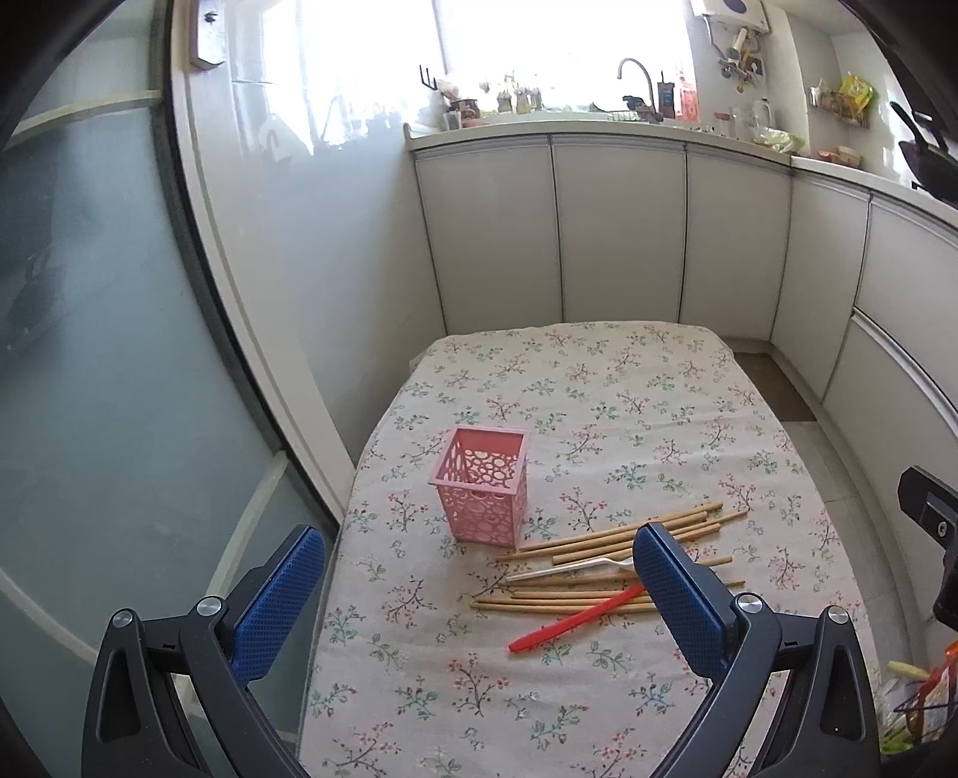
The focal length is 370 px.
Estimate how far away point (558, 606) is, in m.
0.305
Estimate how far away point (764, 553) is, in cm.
29.6
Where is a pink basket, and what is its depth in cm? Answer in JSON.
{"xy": [480, 471], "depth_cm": 40.0}
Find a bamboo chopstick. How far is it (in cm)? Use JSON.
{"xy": [710, 506], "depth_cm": 35.5}
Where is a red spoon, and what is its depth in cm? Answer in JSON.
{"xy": [554, 630], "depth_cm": 28.4}
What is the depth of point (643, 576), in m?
0.096
